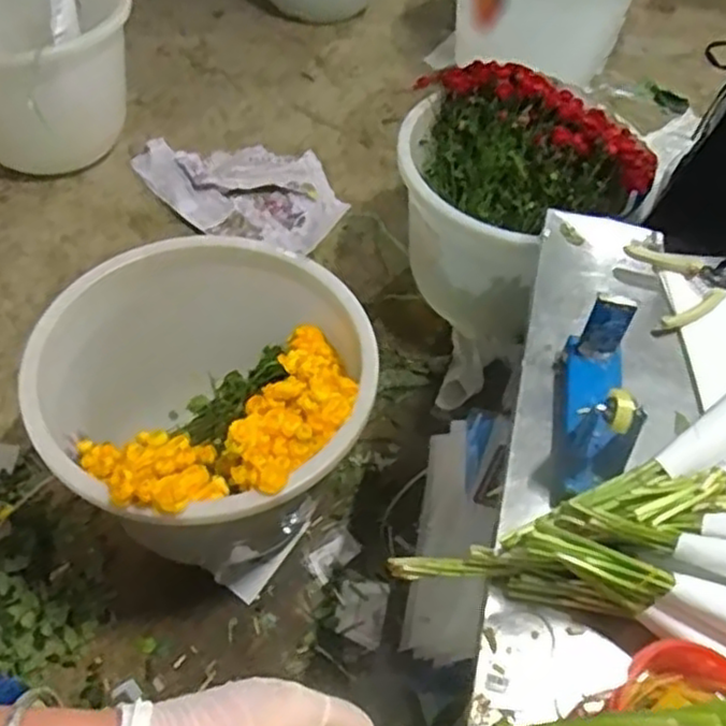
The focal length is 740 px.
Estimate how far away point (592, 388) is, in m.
0.733
